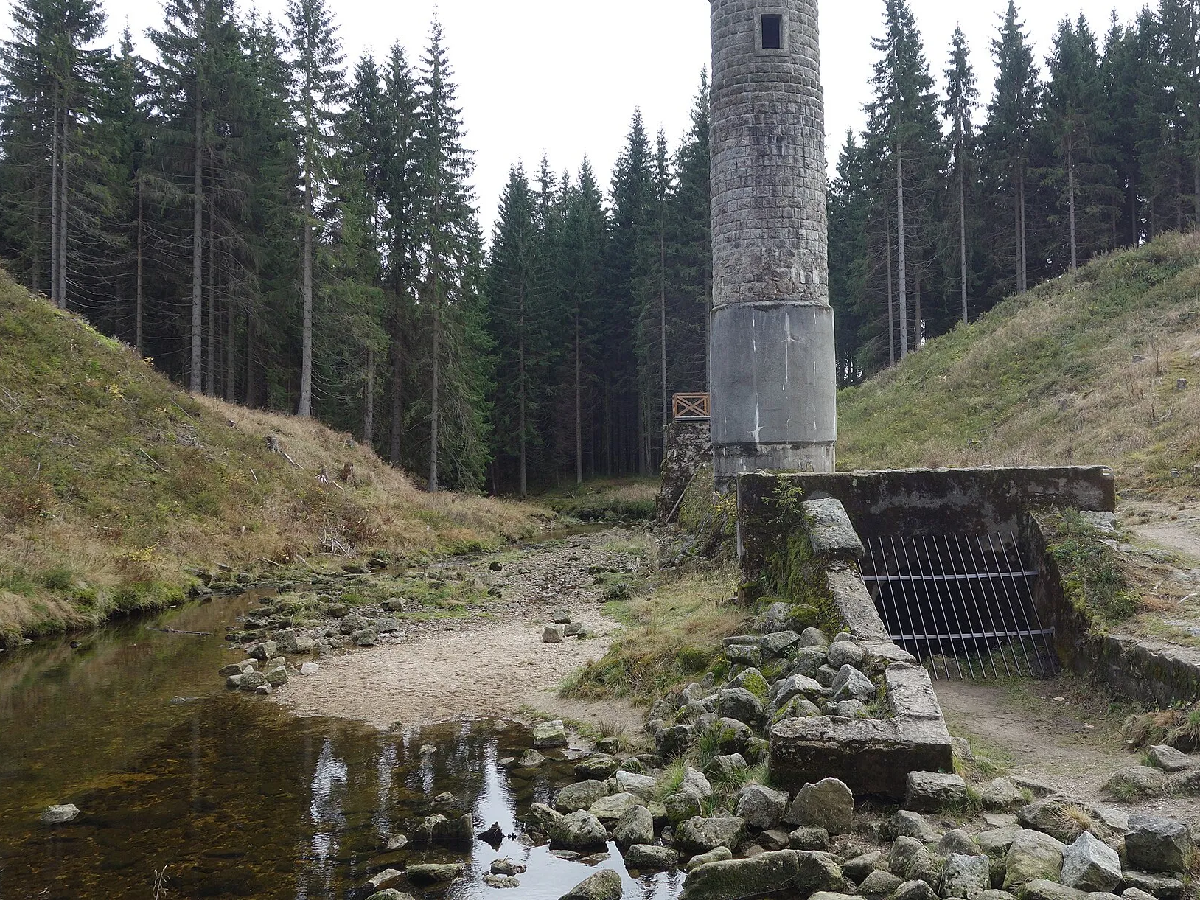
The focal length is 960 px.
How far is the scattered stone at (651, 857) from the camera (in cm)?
600.4
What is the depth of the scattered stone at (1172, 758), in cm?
620.7
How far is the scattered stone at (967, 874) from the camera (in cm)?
490.6
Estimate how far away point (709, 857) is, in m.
5.781
